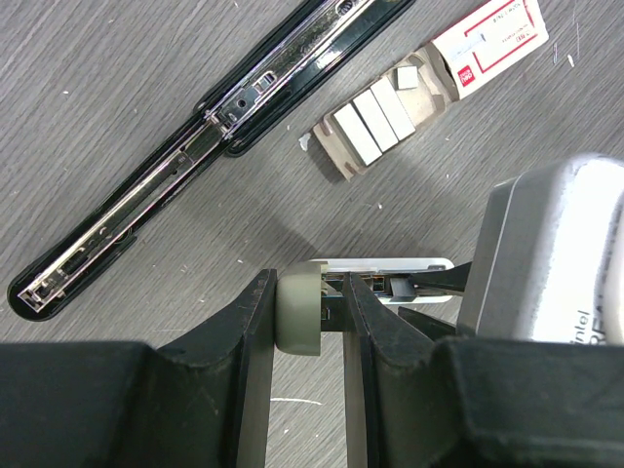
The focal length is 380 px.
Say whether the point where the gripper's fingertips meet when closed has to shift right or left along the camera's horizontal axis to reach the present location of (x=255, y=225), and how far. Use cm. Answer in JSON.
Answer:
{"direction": "left", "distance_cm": 3.2}

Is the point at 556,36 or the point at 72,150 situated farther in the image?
the point at 556,36

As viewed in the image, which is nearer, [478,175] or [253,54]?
[253,54]

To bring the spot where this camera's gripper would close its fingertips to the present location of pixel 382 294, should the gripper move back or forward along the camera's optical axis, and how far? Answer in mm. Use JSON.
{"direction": "forward", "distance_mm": 80}

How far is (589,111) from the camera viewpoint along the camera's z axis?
0.848ft

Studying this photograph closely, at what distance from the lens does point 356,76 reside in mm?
227

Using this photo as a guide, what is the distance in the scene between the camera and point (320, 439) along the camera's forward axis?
27.4cm

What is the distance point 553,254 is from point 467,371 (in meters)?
0.04

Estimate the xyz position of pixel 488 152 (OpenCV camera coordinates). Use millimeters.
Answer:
(117, -55, 252)

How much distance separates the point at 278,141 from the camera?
22.6cm

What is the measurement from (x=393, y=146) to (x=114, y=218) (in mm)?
162

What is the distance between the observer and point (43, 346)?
0.112 ft

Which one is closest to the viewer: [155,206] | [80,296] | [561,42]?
[155,206]

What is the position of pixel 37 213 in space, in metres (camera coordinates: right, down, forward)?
(-0.153, -0.013, 0.211)

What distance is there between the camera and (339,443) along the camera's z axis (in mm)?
278

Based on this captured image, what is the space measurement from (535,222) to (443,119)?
0.20 m

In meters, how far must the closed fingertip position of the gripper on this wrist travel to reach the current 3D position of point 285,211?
0.09

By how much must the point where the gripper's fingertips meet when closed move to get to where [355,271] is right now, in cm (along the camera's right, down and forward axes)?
(2.7, 0.4, 7.4)

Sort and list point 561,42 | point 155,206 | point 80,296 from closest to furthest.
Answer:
point 155,206 < point 80,296 < point 561,42

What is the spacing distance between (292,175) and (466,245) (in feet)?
0.43

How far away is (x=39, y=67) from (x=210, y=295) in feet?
0.50

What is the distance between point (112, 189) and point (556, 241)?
0.716 ft

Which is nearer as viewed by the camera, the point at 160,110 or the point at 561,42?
the point at 160,110

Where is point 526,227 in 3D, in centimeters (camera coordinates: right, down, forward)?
(3.8, -0.1, 6.7)

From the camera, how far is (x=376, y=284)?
0.23 metres

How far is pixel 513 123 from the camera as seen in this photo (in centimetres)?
25.0

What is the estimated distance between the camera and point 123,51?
20.2 cm
